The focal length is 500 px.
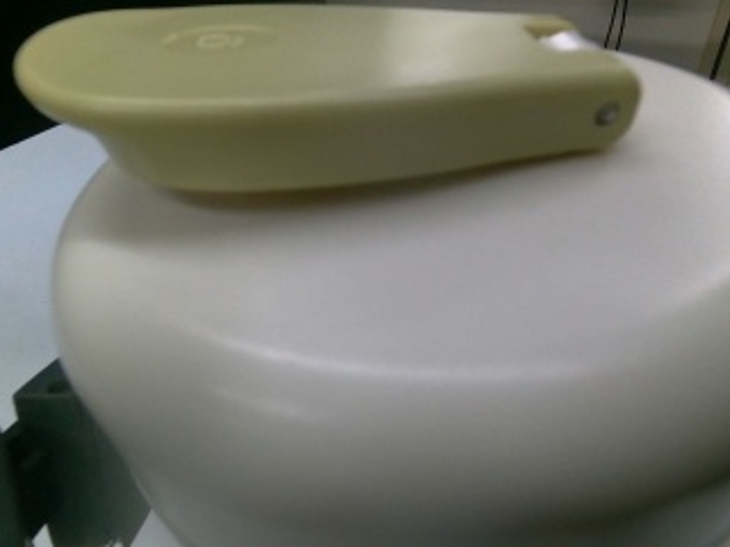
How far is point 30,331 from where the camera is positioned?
212 mm

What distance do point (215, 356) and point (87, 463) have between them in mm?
34

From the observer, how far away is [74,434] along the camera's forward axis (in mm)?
67

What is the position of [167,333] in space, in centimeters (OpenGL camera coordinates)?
(-2.1, -0.6, -5.2)

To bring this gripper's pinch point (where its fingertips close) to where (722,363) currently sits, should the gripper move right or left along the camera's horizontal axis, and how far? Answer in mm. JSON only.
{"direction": "right", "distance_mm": 24}

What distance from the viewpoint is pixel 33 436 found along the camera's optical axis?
0.067 metres

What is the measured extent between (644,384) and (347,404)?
28mm

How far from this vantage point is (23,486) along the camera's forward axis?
2.50 inches

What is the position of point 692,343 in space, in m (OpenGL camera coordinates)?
(0.032, -0.007, -0.048)

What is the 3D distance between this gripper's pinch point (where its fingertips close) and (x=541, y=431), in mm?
68

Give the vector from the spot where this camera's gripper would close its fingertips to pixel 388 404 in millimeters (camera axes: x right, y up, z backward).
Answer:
(-9, -6, 66)

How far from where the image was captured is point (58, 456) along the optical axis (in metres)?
0.068

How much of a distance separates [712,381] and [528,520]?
2.3 cm

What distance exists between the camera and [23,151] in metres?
0.376

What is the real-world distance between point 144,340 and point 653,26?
4.521ft

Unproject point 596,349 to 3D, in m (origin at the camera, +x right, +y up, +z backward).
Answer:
(0.022, -0.007, -0.047)

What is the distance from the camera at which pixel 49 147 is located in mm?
379

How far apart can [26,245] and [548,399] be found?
30.0cm

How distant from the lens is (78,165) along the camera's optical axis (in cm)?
34.5

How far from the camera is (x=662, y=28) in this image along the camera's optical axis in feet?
3.613
